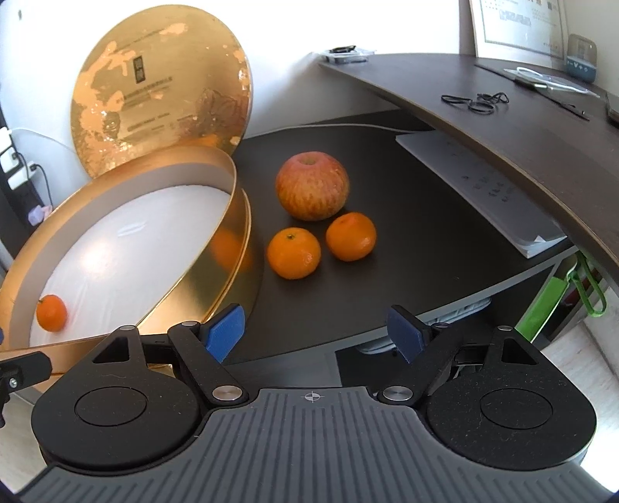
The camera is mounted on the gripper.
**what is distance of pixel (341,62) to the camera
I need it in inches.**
about 15.9 in

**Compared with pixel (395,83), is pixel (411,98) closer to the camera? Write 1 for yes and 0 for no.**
1

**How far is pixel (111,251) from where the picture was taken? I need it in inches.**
about 12.4 in

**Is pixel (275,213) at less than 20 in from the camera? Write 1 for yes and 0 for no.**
1

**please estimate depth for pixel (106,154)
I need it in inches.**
about 15.6 in

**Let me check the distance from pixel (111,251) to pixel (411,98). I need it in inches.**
about 15.6 in

